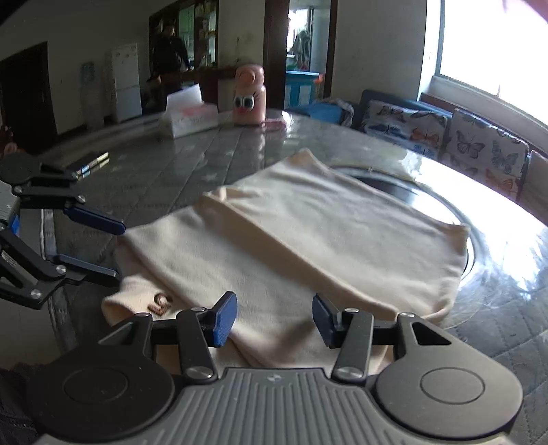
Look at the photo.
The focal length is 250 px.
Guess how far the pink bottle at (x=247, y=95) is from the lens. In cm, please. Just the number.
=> 52
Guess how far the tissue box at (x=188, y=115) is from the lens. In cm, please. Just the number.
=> 49
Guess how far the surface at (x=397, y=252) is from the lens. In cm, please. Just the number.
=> 24
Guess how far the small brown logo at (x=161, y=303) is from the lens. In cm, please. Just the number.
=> 16
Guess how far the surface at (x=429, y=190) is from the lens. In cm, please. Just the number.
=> 37
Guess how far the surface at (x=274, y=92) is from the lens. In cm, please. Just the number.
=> 255
